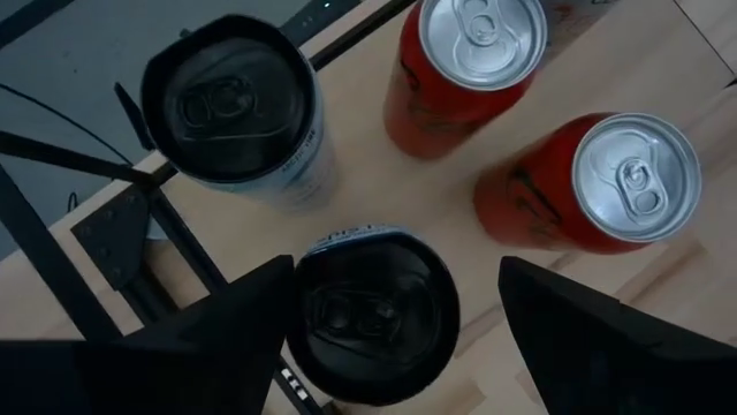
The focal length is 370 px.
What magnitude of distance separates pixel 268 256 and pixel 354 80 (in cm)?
14.3

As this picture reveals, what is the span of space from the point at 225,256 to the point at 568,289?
0.783ft

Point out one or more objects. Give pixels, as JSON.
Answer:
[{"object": "dark-lidded can", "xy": [371, 314]}]

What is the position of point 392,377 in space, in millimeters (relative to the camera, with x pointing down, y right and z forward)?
(42, 5, 94)

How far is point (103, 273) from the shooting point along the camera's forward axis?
0.28 m

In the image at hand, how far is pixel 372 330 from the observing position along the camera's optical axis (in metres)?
0.10

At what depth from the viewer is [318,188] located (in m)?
0.19

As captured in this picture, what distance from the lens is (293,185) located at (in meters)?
0.14

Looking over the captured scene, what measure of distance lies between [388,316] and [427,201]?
0.18m

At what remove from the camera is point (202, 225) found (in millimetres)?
269

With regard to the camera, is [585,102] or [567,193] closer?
[567,193]

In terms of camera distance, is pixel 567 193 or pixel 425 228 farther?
pixel 425 228

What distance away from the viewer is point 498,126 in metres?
0.28

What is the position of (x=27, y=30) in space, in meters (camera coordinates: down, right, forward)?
(-0.570, -1.087, 1.169)

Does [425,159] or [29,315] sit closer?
[425,159]

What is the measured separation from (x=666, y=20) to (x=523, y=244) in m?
0.22

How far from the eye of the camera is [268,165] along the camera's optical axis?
117 millimetres

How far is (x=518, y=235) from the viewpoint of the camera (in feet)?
0.72
